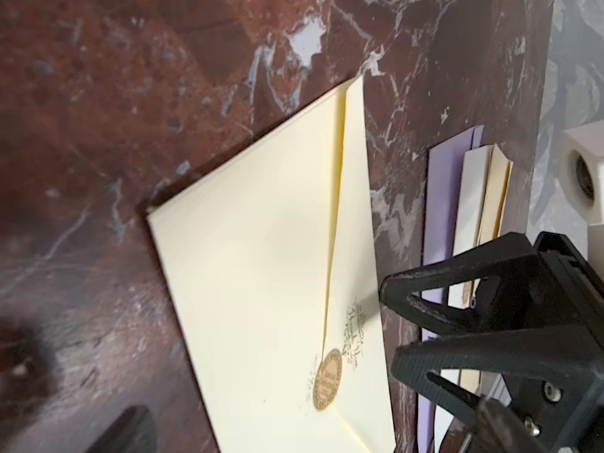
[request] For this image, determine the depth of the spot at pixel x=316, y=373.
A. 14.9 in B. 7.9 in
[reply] B
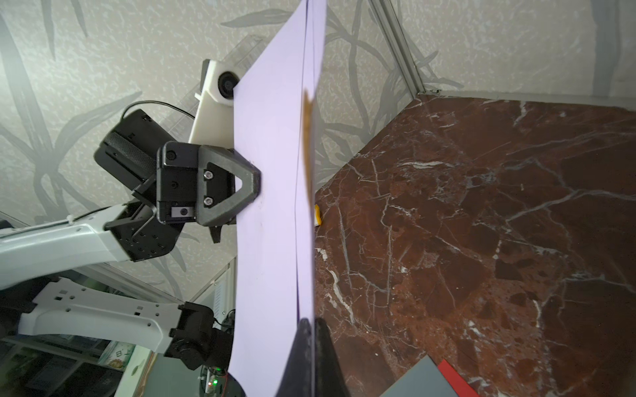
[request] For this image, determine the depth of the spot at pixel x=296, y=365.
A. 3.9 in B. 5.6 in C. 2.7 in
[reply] C
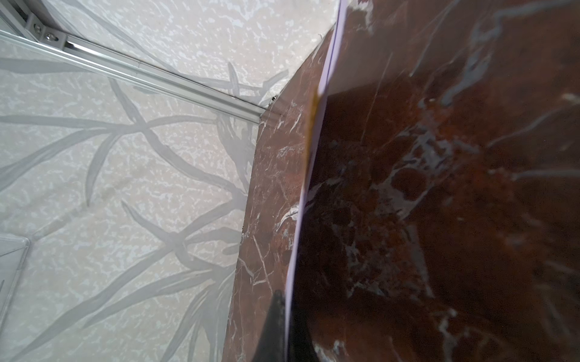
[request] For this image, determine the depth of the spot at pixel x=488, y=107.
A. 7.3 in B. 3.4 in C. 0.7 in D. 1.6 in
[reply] B
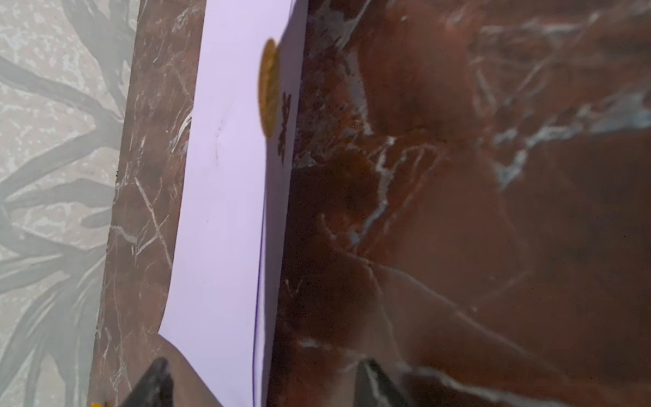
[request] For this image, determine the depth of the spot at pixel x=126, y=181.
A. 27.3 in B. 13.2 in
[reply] B
